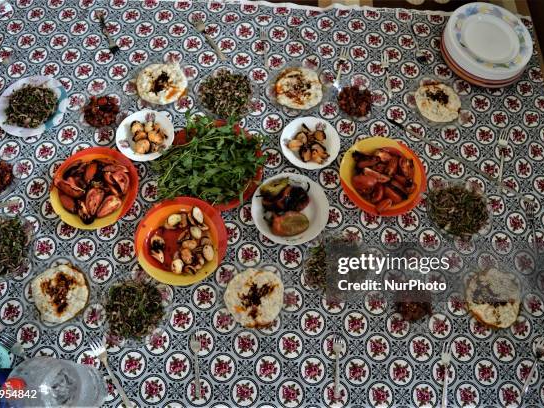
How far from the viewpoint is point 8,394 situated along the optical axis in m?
1.33

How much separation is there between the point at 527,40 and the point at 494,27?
144 mm

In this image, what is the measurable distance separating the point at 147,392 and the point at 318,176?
97 cm

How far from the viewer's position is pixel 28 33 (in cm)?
211

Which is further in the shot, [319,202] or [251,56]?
[251,56]

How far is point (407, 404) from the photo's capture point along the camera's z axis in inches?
61.8

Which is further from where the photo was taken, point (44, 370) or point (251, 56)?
point (251, 56)

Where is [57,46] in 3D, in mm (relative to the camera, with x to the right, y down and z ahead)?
(-918, -674, 2088)

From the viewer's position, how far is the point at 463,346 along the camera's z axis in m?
1.64

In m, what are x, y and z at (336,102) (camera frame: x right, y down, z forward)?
(0.26, -0.42, 2.00)

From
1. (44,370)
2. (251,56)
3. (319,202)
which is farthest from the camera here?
(251,56)

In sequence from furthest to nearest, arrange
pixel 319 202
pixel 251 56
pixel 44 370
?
pixel 251 56, pixel 319 202, pixel 44 370

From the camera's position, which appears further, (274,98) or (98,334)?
(274,98)

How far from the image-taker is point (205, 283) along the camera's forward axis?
1700 millimetres

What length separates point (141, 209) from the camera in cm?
180

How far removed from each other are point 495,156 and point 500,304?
1.96 ft

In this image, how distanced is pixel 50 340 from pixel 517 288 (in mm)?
1598

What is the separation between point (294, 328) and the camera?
5.42ft

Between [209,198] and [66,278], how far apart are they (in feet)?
1.83

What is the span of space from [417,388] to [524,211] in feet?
2.56

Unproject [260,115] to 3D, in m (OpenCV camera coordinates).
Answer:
(-0.05, -0.36, 1.96)

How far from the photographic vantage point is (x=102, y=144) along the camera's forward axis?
1.90 metres

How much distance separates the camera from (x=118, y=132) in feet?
6.02
